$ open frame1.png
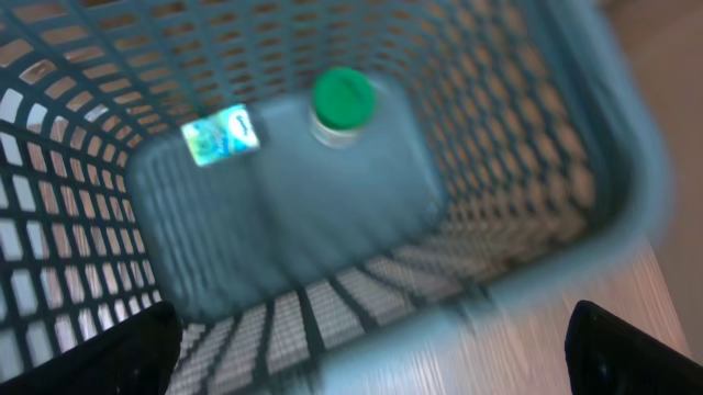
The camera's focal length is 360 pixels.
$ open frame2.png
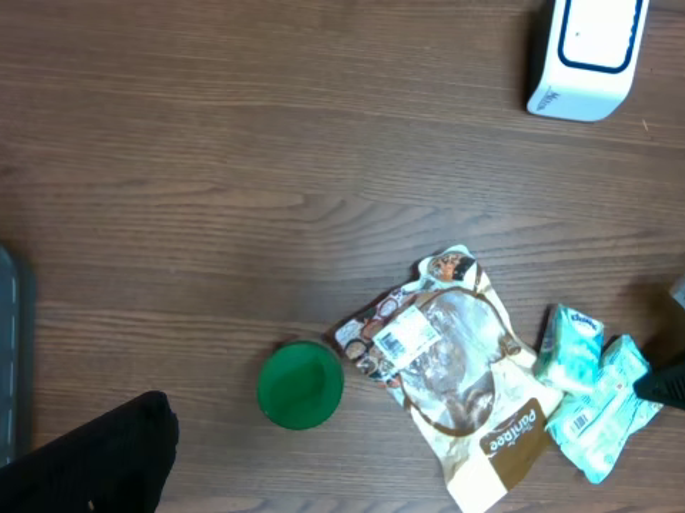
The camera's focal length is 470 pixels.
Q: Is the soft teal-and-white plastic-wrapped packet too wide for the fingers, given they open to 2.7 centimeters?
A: yep
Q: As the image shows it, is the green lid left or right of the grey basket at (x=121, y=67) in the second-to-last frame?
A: right
